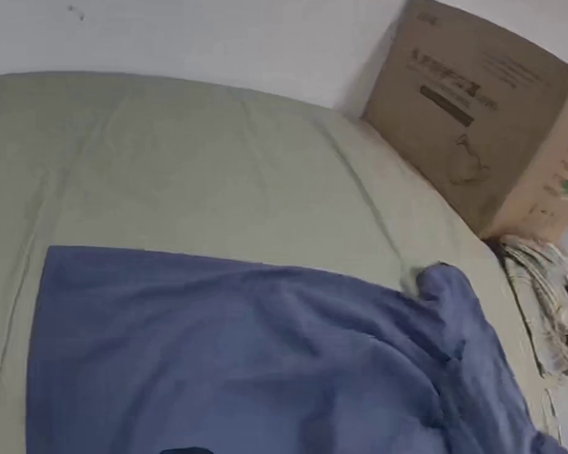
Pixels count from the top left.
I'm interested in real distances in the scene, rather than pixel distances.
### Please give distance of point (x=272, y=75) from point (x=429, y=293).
Close to 78.8 centimetres.

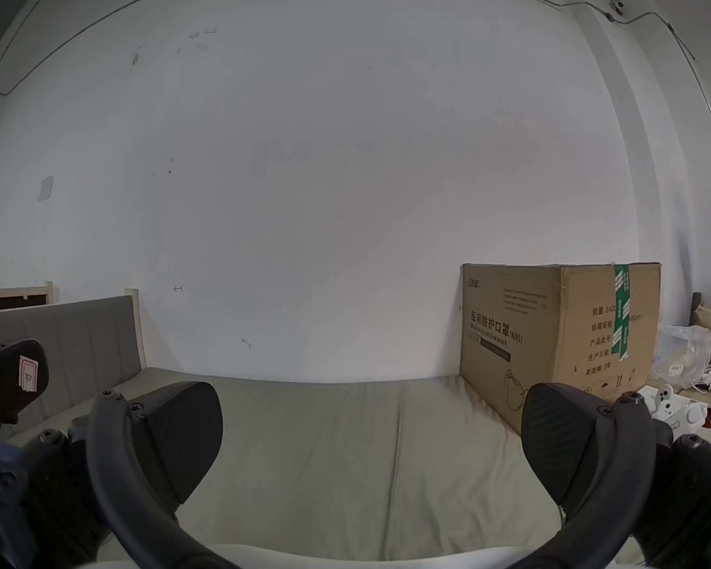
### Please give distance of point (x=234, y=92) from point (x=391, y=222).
Close to 99.3 centimetres.

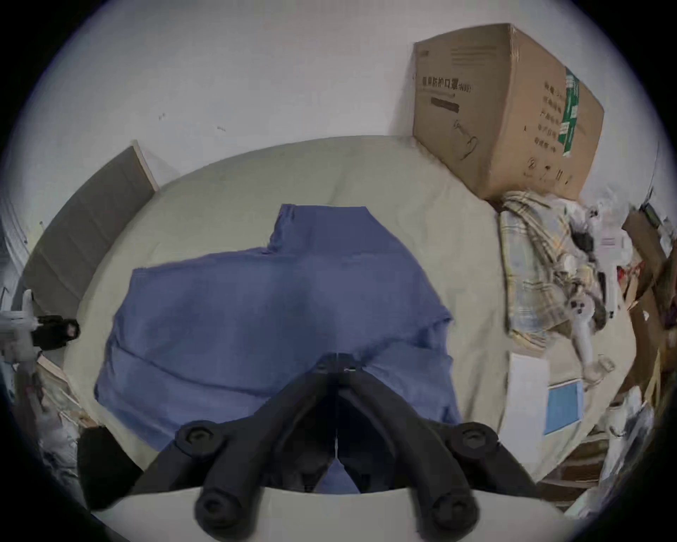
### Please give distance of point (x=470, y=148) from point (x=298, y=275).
Close to 56.4 centimetres.

